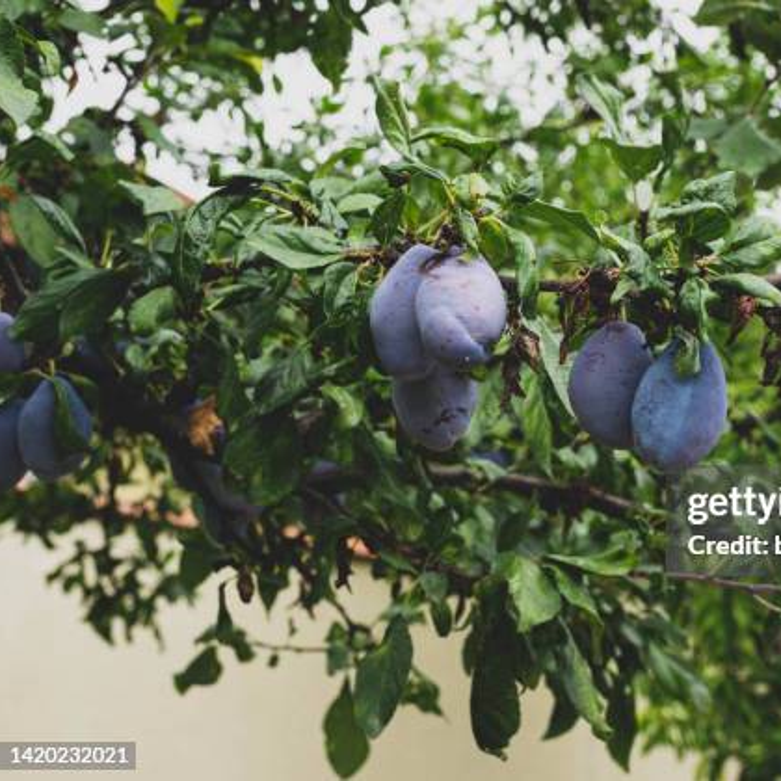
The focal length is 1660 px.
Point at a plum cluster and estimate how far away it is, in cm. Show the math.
Position in the image: (436, 339)
Opposite edges: (430, 449), (439, 251)
Size in pixels = √((439 - 430)² + (449 - 251)²) = 198 px
True size ≈ 6.9 cm
Depth = focal length × true size / size in pixels = 1660 × 6.9 / 198 = 57.8 cm
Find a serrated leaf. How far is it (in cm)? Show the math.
Position in the image: (493, 698)
Opposite edges: (493, 754), (495, 631)
Size in pixels = √((495 - 493)² + (754 - 631)²) = 123 px
True size ≈ 5.4 cm
Depth = focal length × true size / size in pixels = 1660 × 5.4 / 123 = 72.9 cm
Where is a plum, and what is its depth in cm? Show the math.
Position in the image: (400, 317)
Opposite edges: (397, 376), (410, 248)
Size in pixels = √((410 - 397)² + (376 - 248)²) = 129 px
True size ≈ 4.5 cm
Depth = focal length × true size / size in pixels = 1660 × 4.5 / 129 = 57.9 cm
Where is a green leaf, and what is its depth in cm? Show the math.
Position in the image: (382, 679)
Opposite edges: (367, 735), (402, 620)
Size in pixels = √((402 - 367)² + (735 - 620)²) = 120 px
True size ≈ 5.5 cm
Depth = focal length × true size / size in pixels = 1660 × 5.5 / 120 = 76.1 cm
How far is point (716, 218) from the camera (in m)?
0.59
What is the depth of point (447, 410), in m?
0.64
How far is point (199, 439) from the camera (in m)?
0.81
